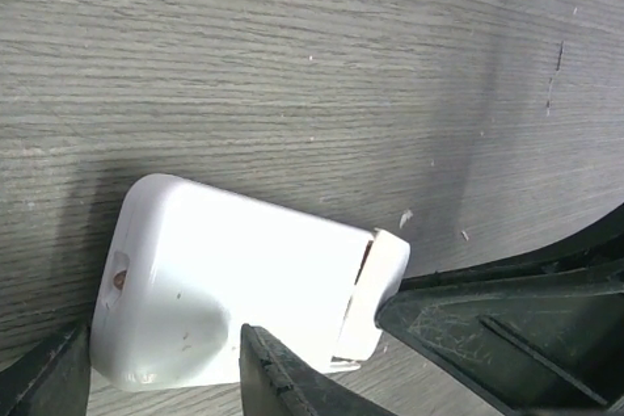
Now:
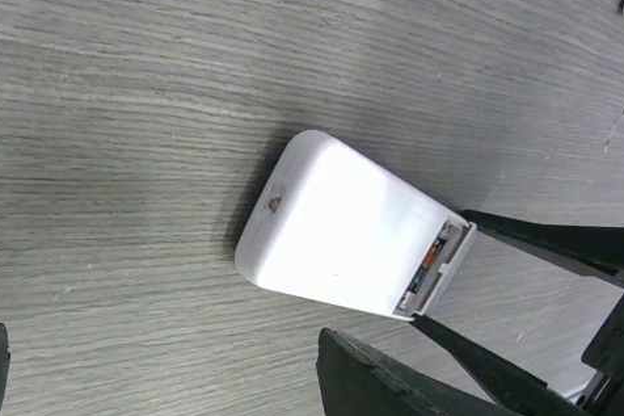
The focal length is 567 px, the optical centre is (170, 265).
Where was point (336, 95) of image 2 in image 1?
[168, 103]
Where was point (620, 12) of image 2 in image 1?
out of view
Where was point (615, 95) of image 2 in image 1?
[541, 50]
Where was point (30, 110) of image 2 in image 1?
out of view
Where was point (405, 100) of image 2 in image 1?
[273, 95]
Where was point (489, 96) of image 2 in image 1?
[386, 74]
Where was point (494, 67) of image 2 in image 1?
[382, 39]
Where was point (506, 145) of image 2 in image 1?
[426, 127]
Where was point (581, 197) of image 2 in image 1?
[534, 169]
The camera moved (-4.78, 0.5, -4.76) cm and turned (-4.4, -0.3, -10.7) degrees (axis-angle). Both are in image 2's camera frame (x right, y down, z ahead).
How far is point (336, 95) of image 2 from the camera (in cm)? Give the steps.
In image 1: (168, 103)
Lens distortion: small
Corrected for the turn = (168, 103) rotated by (4.4, 0.3, 10.7) degrees = (206, 58)
Disparity in x = 206 - 336 = -130 px
Pixels from centre = 206 - 170 = 36 px
Depth = (focal length * move right - pixels from centre * move ahead) / disparity = (567 * (-4.78) - 36 * (-4.76)) / (-130) = (-2710.26 - (-171.36)) / (-130) = -2538.9 / (-130) = 19.5 cm
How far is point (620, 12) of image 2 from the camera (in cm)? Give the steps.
In image 1: out of view, so can't triangulate
Estimated depth ≈ 28.6 cm
